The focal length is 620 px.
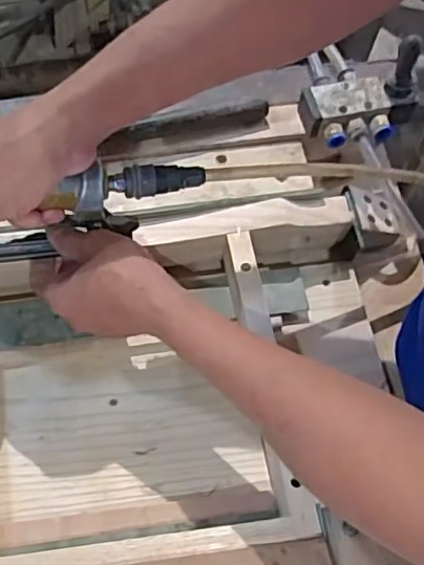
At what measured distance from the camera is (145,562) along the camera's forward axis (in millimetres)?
436

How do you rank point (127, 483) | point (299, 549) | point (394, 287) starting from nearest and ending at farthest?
point (299, 549), point (127, 483), point (394, 287)

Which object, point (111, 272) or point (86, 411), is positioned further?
point (86, 411)

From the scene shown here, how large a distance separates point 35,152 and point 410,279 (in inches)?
16.17

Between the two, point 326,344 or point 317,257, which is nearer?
point 326,344

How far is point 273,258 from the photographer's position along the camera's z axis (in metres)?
0.647

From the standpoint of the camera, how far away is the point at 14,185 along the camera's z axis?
40.5 cm

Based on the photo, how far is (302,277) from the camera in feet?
2.041

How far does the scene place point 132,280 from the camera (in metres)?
0.444

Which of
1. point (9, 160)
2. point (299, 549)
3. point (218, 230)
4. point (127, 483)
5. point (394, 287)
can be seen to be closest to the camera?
point (9, 160)

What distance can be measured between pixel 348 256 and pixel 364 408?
1.021 feet

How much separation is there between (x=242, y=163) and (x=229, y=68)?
7.34 inches

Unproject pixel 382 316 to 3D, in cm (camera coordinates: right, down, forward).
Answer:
(16.7, 3.6, 63.3)

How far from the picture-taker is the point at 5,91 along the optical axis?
0.735 meters

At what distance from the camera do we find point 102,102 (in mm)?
417

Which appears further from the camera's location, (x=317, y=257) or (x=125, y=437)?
(x=317, y=257)

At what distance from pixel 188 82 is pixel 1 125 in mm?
130

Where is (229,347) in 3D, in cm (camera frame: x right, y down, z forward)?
(1.1, 4.4, 41.1)

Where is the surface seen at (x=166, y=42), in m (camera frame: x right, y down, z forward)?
(-0.031, -0.151, 0.408)

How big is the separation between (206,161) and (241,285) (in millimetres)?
136

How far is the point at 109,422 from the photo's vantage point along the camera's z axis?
0.538 meters

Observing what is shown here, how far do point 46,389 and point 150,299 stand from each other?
17.6 centimetres

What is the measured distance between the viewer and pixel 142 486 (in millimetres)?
510
